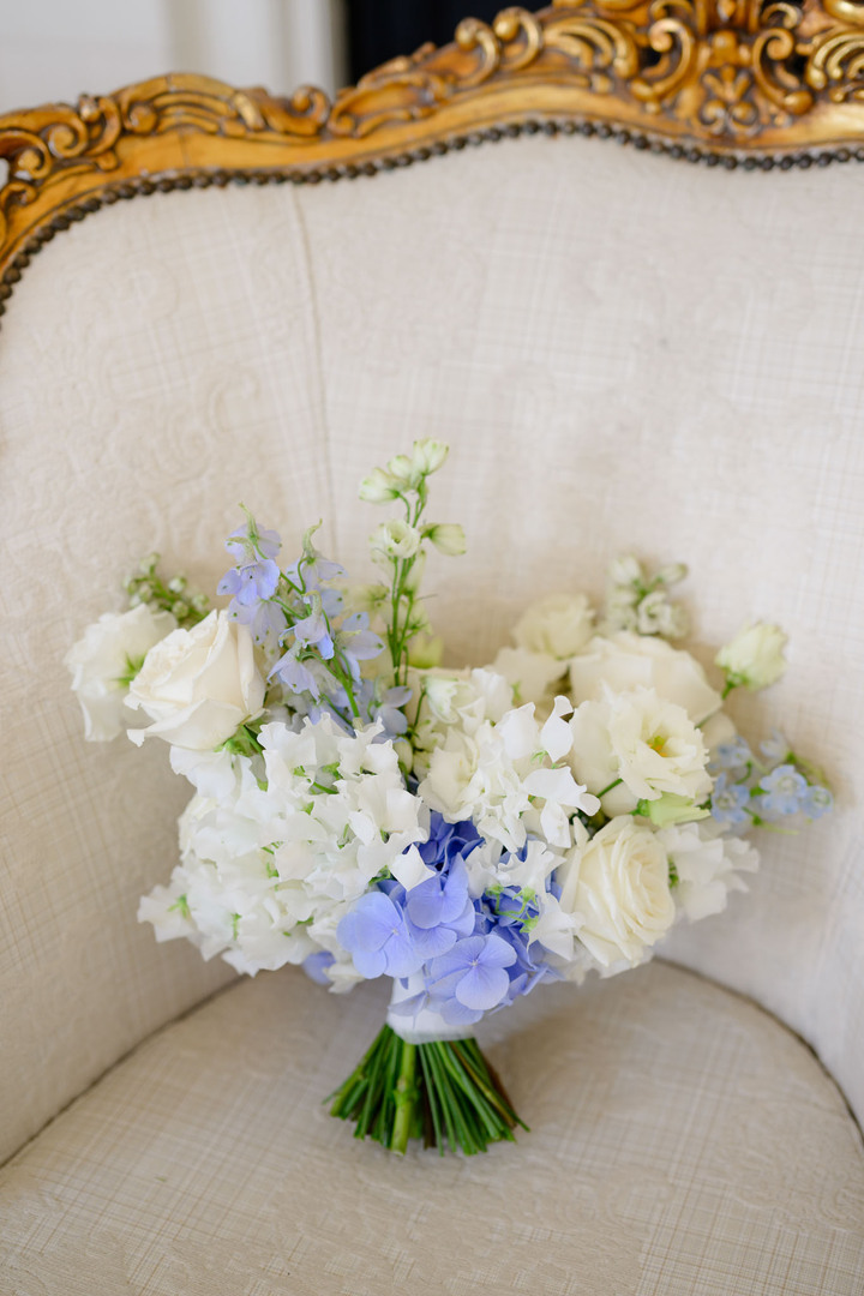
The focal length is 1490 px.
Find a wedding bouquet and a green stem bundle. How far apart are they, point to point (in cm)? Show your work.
Wedding bouquet: pixel (435, 789), depth ≈ 63.2 cm
Green stem bundle: pixel (425, 1097), depth ≈ 71.7 cm
Offset in the image plane ≈ 15.6 cm
Depth offset = 71.7 - 63.2 = 8.5 cm
Total distance = sqrt(offset in the image plane^2 + depth offset^2) = sqrt(15.6^2 + 8.5^2) = 17.8 cm
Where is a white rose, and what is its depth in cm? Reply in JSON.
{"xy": [642, 671], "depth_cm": 69.9}
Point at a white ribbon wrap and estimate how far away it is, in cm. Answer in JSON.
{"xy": [421, 1020], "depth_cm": 68.4}
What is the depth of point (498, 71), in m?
0.76
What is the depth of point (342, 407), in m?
0.80
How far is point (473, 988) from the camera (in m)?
0.62
